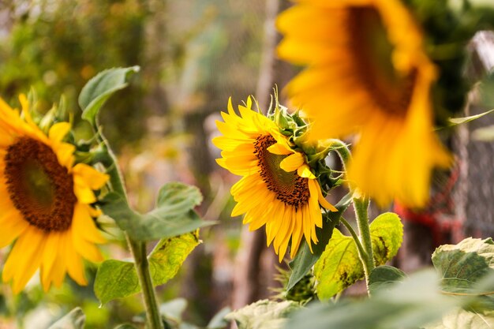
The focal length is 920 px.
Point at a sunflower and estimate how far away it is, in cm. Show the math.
Pixel: (270, 181)
Edges: (229, 102), (311, 250)
Span in pixels = sqrt((311 - 229)^2 + (250 - 102)^2) = 169 px
True span ≈ 16.2 cm
Distance from the camera = focal length * true span / span in pixels = 920 * 16.2 / 169 = 88.2 cm
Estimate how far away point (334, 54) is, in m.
0.675
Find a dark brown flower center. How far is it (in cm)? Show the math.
Pixel: (377, 62)
Edges: (354, 7), (400, 116)
Span in pixels = sqrt((400 - 354)^2 + (116 - 7)^2) = 118 px
True span ≈ 8.6 cm
Distance from the camera = focal length * true span / span in pixels = 920 * 8.6 / 118 = 67.1 cm
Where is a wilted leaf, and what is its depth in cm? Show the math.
Pixel: (159, 268)
Edges: (95, 292), (199, 242)
Span in pixels = sqrt((199 - 95)^2 + (292 - 242)^2) = 115 px
True span ≈ 11.6 cm
Distance from the camera = focal length * true span / span in pixels = 920 * 11.6 / 115 = 92.8 cm
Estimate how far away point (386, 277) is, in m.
0.764
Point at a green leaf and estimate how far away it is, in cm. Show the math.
Pixel: (160, 216)
Edges: (105, 214), (213, 222)
Span in pixels = sqrt((213 - 105)^2 + (222 - 214)^2) = 108 px
True span ≈ 9.3 cm
Distance from the camera = focal length * true span / span in pixels = 920 * 9.3 / 108 = 79.2 cm
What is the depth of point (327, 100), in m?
0.679
